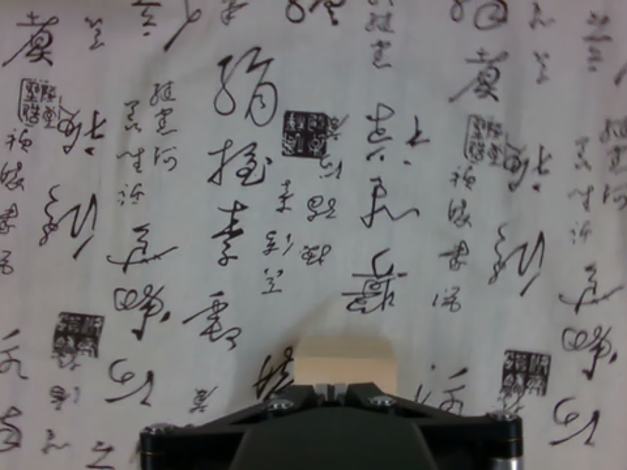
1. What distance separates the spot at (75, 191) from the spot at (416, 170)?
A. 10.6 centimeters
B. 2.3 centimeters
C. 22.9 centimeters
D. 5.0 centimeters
C.
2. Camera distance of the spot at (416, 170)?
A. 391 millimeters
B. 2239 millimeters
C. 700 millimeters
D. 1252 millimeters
A.
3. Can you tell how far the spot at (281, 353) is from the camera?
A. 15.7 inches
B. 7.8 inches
A.
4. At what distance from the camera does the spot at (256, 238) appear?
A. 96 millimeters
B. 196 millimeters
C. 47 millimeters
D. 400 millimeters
D.
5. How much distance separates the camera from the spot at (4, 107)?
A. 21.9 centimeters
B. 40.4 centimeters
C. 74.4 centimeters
B.
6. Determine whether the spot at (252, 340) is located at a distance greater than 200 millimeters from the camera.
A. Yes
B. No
A.
